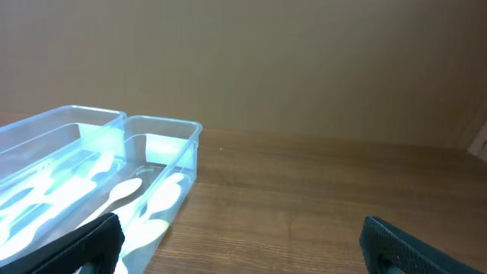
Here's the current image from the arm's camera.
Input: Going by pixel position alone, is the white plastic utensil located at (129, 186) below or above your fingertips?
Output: above
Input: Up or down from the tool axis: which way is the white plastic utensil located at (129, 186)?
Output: down
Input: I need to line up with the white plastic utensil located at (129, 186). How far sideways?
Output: left by 18.2 cm
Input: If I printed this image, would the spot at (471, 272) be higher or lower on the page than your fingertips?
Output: lower
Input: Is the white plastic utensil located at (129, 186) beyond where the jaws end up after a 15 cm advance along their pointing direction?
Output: yes
